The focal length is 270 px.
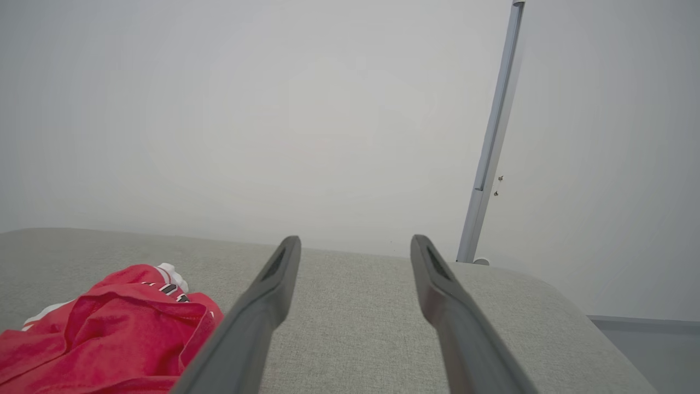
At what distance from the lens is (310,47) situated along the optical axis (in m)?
0.527

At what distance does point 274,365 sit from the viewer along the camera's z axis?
0.263 metres

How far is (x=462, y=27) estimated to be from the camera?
0.507 metres

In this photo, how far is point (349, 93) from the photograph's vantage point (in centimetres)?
55.1

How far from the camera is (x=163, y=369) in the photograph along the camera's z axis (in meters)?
0.195

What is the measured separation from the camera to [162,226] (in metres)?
0.660

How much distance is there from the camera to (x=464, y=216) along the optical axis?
625 millimetres

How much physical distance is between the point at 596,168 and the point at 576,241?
19.6cm

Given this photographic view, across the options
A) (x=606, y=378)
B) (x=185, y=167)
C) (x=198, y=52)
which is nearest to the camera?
(x=606, y=378)

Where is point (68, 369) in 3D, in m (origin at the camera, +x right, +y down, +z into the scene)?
(-0.205, 0.126, 0.185)

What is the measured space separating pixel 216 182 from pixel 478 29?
63.0cm

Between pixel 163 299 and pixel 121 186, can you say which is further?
pixel 121 186

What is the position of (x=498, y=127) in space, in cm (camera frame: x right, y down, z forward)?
(33.1, -15.3, 59.7)

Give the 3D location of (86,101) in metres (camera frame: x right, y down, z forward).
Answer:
(-0.574, -0.209, 0.569)

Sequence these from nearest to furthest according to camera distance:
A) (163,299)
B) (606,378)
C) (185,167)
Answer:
1. (163,299)
2. (606,378)
3. (185,167)

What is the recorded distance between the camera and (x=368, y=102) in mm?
556

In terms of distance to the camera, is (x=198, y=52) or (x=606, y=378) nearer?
(x=606, y=378)

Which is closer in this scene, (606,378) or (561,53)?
(606,378)

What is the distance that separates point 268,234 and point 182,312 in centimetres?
44.8

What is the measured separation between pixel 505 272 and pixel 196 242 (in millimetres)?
560

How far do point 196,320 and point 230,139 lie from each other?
0.454m

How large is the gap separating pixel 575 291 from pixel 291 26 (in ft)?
3.241

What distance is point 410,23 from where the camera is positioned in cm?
51.0
